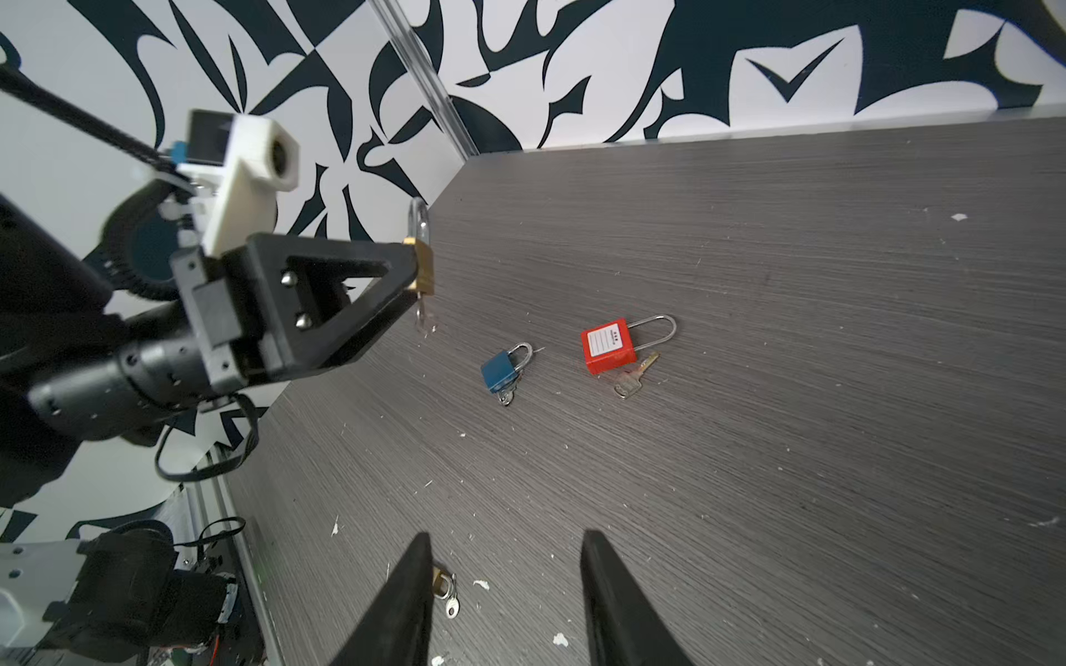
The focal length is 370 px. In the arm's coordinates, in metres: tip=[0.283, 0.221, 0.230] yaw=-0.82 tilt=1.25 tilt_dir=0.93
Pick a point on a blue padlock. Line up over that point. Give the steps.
Blue padlock: pixel (498, 372)
Where the gripper would land: (670, 639)
Error right in the picture ≈ -0.115 m
Error up in the picture ≈ 0.225 m
Picture right, in the arm's axes = (cos(yaw), sin(yaw)) = (cos(-0.82), sin(-0.82)) = (0.682, -0.731)
Picture up, in the arm's axes = (-sin(yaw), cos(yaw)) = (0.731, 0.682)
Move = error right × picture right + error up × picture up = -0.115 × (0.682, -0.731) + 0.225 × (0.731, 0.682) = (0.086, 0.238) m
Goal = tip + move = (0.283, 0.221) + (0.086, 0.238) = (0.369, 0.459) m
Distance to move = √(0.086² + 0.238²) = 0.253 m
Lined up before the move (within 0.02 m)? 0.253 ≥ 0.02, so no
